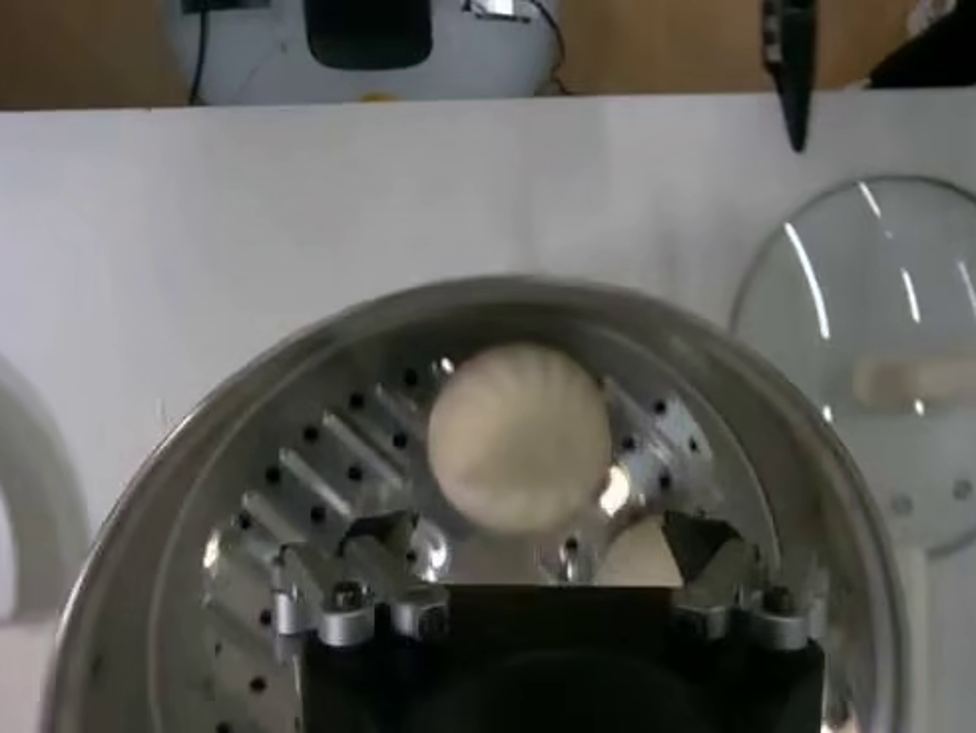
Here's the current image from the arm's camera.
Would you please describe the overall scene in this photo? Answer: A gripper is positioned over a round metal steamer that holds pale, bun-like items. The steamer sits on a white surface with a transparent lid to its right, and a wooden-coloured floor can be seen beyond the far edge.
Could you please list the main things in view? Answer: In view are pale round buns, a metal steamer with holes, a clear glass lid, a white table and a gripper.
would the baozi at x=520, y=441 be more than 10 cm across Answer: nope
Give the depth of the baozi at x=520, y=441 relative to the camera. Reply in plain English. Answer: I'd say 24.6 cm.
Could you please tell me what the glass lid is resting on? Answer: The glass lid is resting on the white table.
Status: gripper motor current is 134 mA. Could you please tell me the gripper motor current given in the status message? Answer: The status message gives a gripper motor current of 134 mA.
